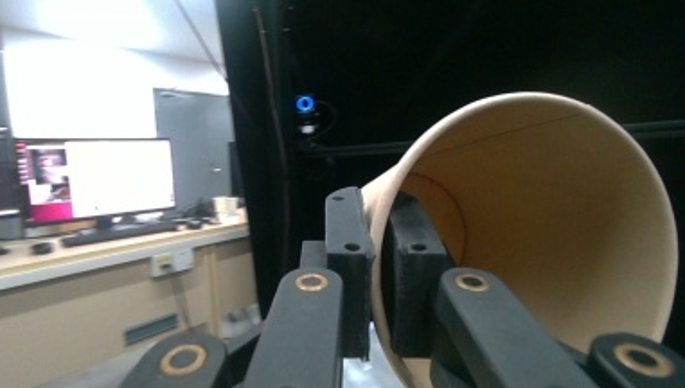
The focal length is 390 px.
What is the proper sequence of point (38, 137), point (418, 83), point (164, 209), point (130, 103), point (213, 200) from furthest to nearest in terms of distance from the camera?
1. point (130, 103)
2. point (213, 200)
3. point (164, 209)
4. point (38, 137)
5. point (418, 83)

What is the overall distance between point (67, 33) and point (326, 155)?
11.730 feet

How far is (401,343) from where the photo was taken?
0.265 ft

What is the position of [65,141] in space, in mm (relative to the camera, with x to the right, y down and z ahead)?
(-1163, -223, 1592)

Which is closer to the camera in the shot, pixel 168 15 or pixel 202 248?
pixel 202 248

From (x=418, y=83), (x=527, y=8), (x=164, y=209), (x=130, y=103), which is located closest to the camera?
(x=527, y=8)

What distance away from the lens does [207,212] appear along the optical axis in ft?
6.674

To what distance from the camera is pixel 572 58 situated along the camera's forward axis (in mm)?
1032

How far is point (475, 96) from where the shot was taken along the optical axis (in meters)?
1.213

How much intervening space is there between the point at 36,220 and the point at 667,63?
6.940 ft

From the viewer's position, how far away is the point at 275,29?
153.7 centimetres

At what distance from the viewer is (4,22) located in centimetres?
325.6

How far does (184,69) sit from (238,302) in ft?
12.203

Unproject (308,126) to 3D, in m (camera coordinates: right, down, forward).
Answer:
(-0.146, -0.284, 1.647)

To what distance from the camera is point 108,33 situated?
154.76 inches

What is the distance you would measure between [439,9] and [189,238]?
1295 mm

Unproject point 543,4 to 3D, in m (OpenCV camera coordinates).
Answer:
(0.534, -0.504, 1.054)

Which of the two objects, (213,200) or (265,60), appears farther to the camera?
(213,200)

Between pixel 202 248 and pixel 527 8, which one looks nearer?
pixel 527 8

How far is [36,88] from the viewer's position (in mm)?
3375

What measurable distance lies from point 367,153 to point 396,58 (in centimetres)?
35.3

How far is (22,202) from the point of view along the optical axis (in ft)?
4.900

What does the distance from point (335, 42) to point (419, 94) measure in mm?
425
